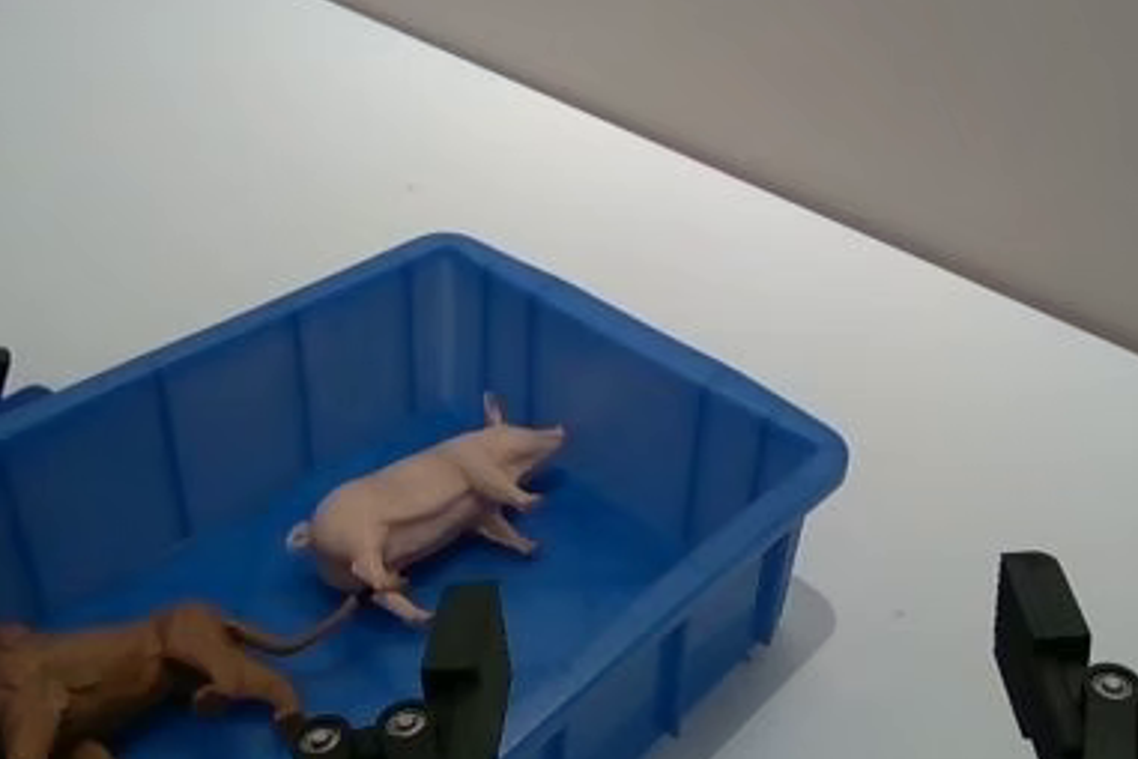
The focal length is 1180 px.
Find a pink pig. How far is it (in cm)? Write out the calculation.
Location: (407, 509)
Opposite edges: (335, 584), (563, 437)
Size in pixels = √((563 - 335)² + (584 - 437)²) = 271 px
True size ≈ 8.8 cm
Distance = focal length · true size / size in pixels = 1180 · 8.8 / 271 = 38.3 cm
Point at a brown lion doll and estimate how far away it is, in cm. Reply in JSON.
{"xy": [22, 700], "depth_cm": 28.0}
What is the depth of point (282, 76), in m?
0.676
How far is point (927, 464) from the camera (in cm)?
45.5
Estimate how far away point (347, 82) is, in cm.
68.4
